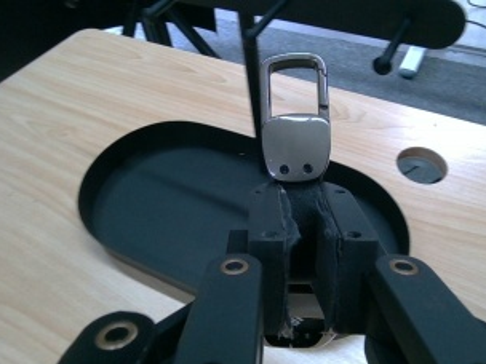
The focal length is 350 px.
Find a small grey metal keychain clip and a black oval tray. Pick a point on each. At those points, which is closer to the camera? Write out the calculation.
Small grey metal keychain clip: pixel (294, 131), depth ≈ 11.4 cm
Black oval tray: pixel (173, 178), depth ≈ 35.5 cm
Compare the depths: 11.4 < 35.5
Answer: small grey metal keychain clip
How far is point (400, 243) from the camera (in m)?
0.285
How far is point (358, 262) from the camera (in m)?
0.078
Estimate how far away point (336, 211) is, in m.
0.091
